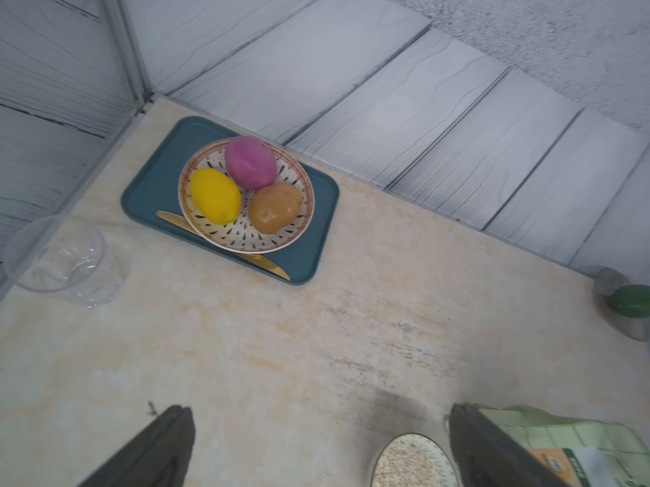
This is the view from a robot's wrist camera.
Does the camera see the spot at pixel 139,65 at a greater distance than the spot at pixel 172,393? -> yes
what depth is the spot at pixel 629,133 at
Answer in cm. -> ~44.0 cm
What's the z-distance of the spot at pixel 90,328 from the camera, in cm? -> ~31.2 cm
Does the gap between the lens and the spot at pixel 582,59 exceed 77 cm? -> no
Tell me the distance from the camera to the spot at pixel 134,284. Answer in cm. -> ~34.8 cm
